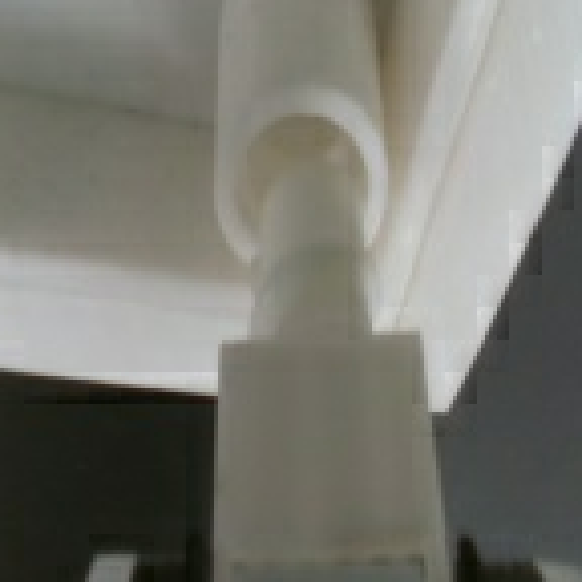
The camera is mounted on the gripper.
Of the spot at (x=74, y=216) and the leg @ (x=325, y=470), the one with the larger depth is the spot at (x=74, y=216).
Of the spot at (x=256, y=212) and the spot at (x=82, y=454), the one with the larger depth is the spot at (x=82, y=454).
Of the spot at (x=268, y=90) and the spot at (x=284, y=503), the one with the larger depth is the spot at (x=268, y=90).
Of the spot at (x=341, y=131) and the spot at (x=38, y=539), the one with the larger depth is the spot at (x=38, y=539).
Between the leg @ (x=325, y=470) and the spot at (x=256, y=212), the distance is 4 cm.
Measured in 3D, the distance from the spot at (x=341, y=131) to the spot at (x=74, y=216) is 6 cm.
